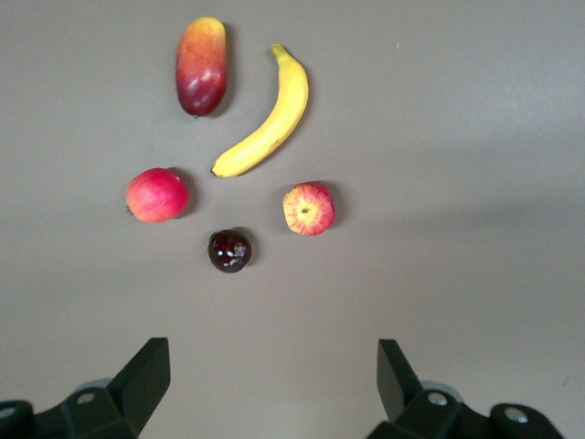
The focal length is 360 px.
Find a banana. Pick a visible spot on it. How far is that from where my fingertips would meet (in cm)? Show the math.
Where the fingertips would meet: pixel (273, 357), depth ≈ 16.4 cm
Banana: pixel (260, 144), depth ≈ 46.1 cm
Ahead = object depth - fingertip depth = 46.1 - 16.4 = 29.7 cm
Right of the fingertips ≈ -3.4 cm
Down from the fingertips ≈ -16.5 cm
Total distance = √(ahead² + right² + down²) = √(29.7² + (-3.4)² + (-16.5)²) = 34.1 cm
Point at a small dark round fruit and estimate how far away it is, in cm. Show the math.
Position in the image: (228, 249)
Edge pixels: (207, 251), (250, 251)
Span in pixels = 250 - 207 = 43 px
Physical span ≈ 5.9 cm
Depth = focal length × physical span / span in pixels = 360 × 5.9 / 43 = 49.4 cm
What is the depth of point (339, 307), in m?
0.533
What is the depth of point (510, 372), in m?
0.518
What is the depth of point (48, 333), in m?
0.612
